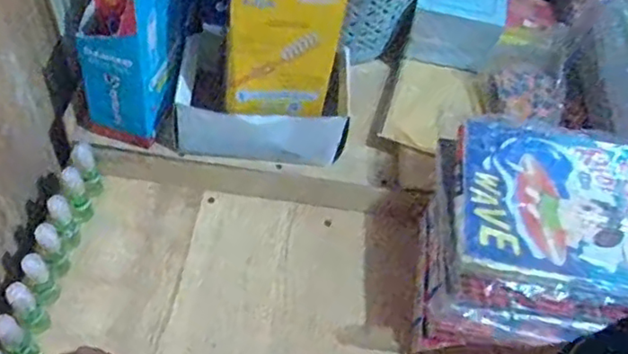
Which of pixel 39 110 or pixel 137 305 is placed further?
pixel 39 110

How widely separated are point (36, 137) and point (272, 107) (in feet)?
0.892

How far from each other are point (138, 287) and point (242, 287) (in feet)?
0.342

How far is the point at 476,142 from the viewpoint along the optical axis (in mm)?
618

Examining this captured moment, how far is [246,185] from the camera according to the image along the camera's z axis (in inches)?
27.12

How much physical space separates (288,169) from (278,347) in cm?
20.9

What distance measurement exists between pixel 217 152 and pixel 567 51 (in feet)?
1.471

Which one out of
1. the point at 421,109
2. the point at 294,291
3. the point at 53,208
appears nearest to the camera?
the point at 53,208

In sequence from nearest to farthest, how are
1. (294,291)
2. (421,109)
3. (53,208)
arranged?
(53,208)
(294,291)
(421,109)

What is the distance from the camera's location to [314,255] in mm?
666

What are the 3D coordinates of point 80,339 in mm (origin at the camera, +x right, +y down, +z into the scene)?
(-224, 155, 593)

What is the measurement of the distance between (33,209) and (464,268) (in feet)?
1.522

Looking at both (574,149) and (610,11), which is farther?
(610,11)

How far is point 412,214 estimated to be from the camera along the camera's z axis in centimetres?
69.6

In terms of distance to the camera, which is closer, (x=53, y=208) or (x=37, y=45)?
(x=53, y=208)

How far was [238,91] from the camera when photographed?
0.632 m

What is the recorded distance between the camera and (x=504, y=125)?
627mm

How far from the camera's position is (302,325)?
0.620 m

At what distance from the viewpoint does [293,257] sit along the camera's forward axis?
661 millimetres

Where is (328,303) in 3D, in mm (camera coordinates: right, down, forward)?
(14, 128, 639)

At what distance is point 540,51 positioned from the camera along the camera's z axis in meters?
0.796

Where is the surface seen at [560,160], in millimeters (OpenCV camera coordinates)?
(236, -16, 615)

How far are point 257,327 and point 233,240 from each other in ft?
0.319
